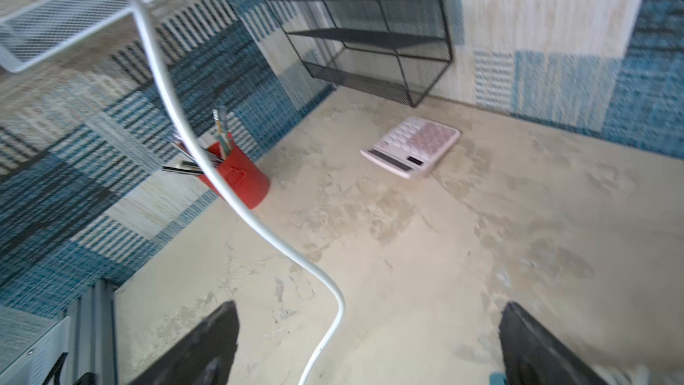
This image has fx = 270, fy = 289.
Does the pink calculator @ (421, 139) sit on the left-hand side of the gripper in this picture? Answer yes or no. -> No
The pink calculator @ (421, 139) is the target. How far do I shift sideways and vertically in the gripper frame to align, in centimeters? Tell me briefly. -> It's 8.7 cm right and 8.9 cm down.
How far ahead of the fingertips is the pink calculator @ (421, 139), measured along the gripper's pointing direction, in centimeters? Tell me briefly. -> 39.3 cm more.
